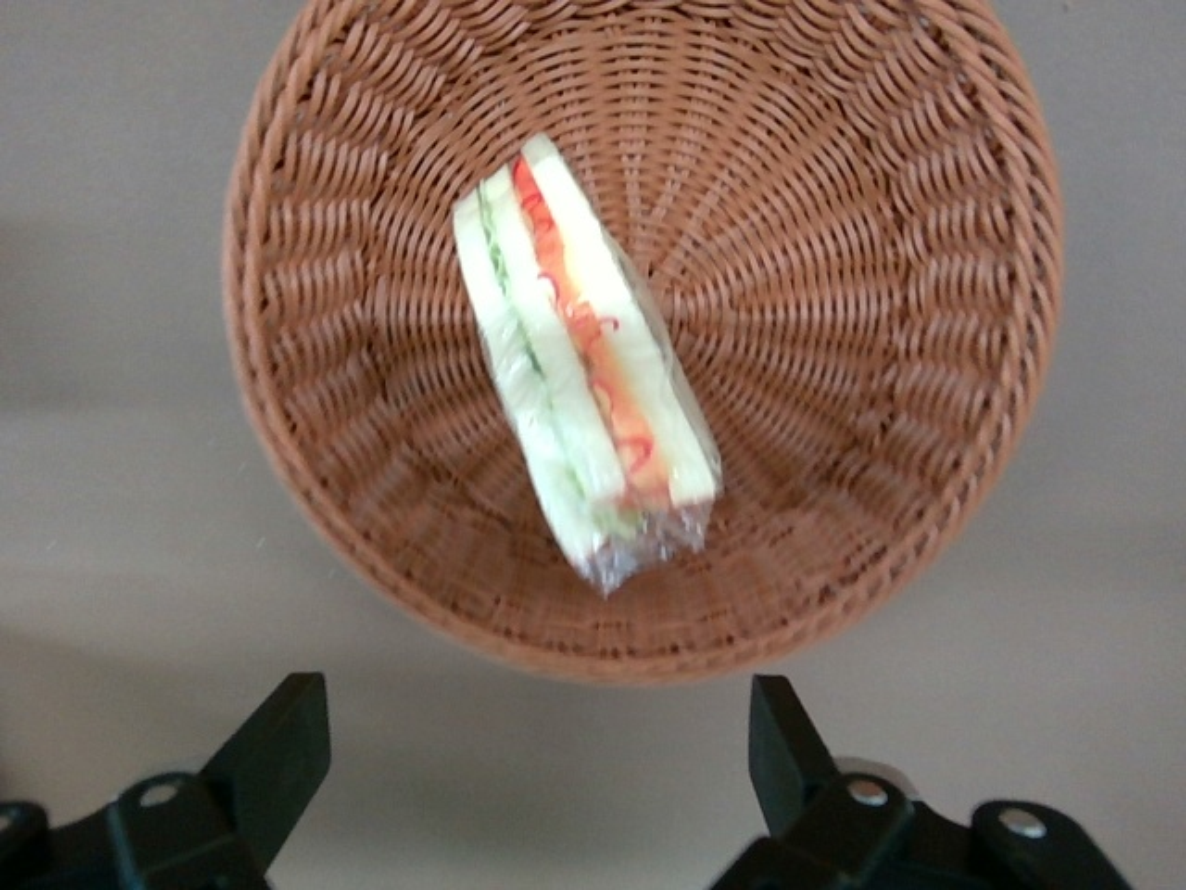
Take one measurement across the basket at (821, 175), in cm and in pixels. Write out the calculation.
Actual span ~ 28.9 cm
Edge pixels: (232, 341), (1049, 341)
Span in pixels = 1049 - 232 = 817 px
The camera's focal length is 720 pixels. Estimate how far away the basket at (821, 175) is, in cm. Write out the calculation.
Depth = focal length * actual span / span in pixels = 720 * 28.9 / 817 = 25.5 cm
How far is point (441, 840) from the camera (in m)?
0.399
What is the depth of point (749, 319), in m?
0.289
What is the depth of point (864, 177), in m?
0.274
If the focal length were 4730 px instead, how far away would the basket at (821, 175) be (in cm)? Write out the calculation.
Depth = focal length * actual span / span in pixels = 4730 * 28.9 / 817 = 167.3 cm
